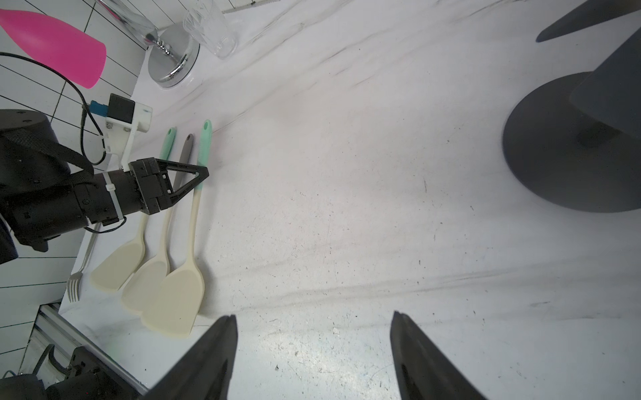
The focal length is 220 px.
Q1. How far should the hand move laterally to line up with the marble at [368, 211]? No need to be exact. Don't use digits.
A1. Right seven centimetres.

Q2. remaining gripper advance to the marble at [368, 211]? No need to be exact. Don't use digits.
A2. Twenty centimetres.

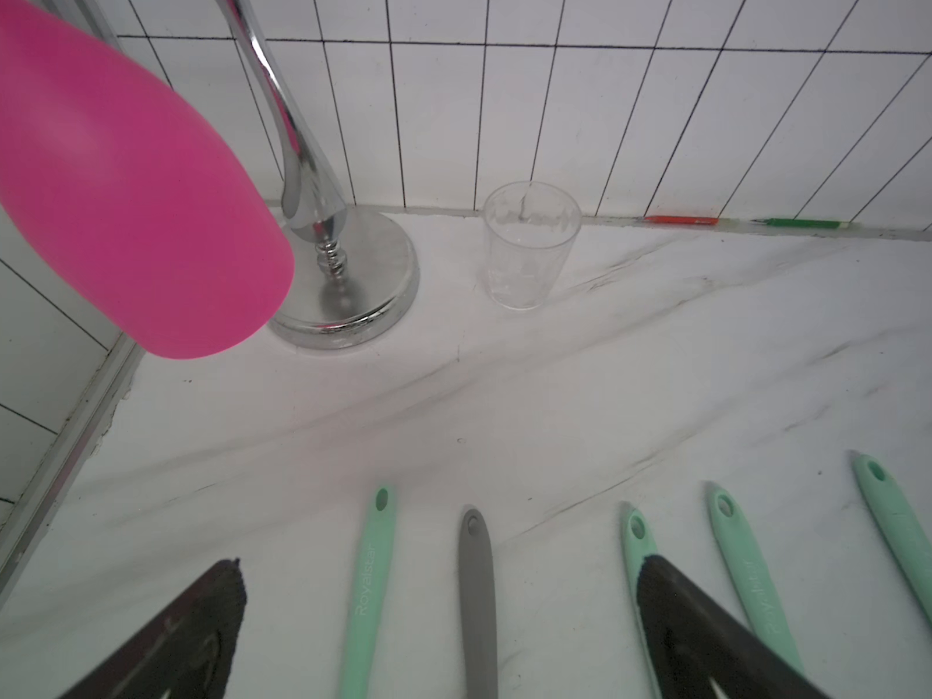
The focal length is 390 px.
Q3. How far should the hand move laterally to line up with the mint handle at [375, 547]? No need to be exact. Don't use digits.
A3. Left three centimetres.

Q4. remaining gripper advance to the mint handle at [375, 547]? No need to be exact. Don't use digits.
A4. Ten centimetres.

